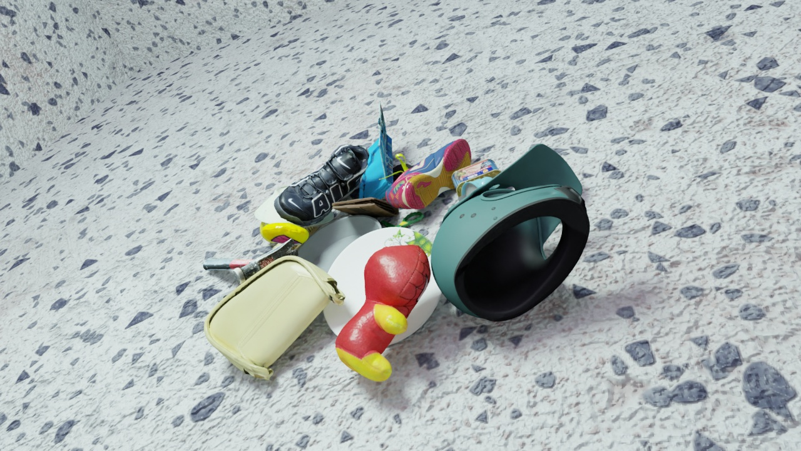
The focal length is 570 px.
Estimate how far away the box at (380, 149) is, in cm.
132.0
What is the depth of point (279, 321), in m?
0.97
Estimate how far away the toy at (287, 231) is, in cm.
116.4
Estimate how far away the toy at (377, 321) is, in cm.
87.8
